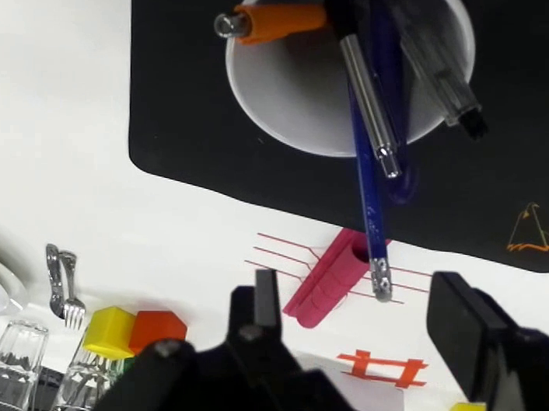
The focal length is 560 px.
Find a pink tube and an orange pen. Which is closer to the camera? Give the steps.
Pink tube: at (329, 282), depth ≈ 52.3 cm
Orange pen: at (282, 22), depth ≈ 19.9 cm
Depths: 19.9 < 52.3
Answer: orange pen
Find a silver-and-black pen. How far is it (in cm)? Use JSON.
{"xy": [365, 90], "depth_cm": 22.1}
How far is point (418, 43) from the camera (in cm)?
19.9
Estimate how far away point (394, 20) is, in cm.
20.9
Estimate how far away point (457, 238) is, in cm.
45.9
